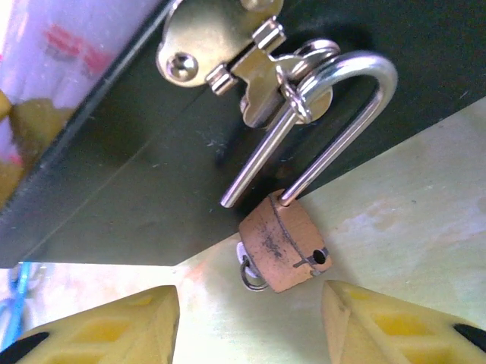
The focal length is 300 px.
lateral and vertical fingertip move to the padlock at (284, 246)	Right: 0.4 inches and up: 0.5 inches
the padlock at (284, 246) depth along approach from fingertips	0.3 inches
